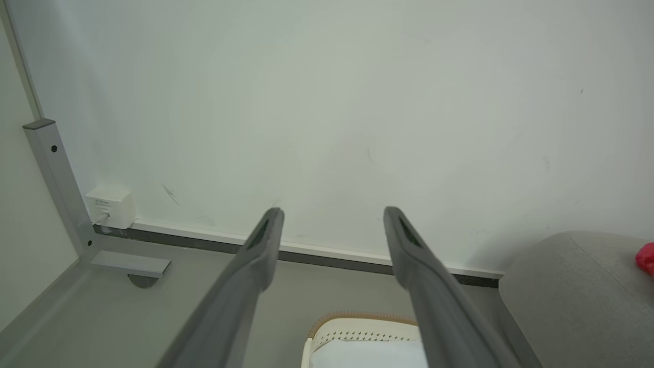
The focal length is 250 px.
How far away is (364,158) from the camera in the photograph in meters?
0.583

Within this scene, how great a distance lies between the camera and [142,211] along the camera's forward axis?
665 mm

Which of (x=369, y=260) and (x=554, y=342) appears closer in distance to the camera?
(x=554, y=342)

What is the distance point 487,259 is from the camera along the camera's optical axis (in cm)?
75.8

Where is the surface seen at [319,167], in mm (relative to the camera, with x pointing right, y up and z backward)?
(-16, 67, -597)

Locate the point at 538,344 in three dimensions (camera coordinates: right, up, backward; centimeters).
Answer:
(45.8, -32.2, -50.9)

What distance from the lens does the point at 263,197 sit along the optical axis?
641 millimetres

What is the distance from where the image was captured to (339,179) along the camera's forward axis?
614mm

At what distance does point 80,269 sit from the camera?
53.7 centimetres

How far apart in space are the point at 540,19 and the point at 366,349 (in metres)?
0.715

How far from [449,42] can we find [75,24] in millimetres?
714

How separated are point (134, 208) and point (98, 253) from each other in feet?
0.453

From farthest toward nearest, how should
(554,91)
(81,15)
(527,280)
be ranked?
(527,280) → (554,91) → (81,15)

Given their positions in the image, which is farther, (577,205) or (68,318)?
(577,205)

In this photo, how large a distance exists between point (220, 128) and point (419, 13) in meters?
0.454

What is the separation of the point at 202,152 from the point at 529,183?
2.652 feet

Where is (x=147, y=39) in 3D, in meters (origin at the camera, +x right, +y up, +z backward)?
(-0.339, 0.299, -0.459)

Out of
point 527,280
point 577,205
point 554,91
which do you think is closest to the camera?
point 554,91

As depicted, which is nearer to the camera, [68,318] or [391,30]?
[391,30]

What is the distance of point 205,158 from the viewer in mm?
585

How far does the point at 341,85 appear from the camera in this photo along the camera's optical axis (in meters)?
0.501

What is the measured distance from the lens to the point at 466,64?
1.570ft

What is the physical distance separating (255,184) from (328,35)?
36.6 centimetres
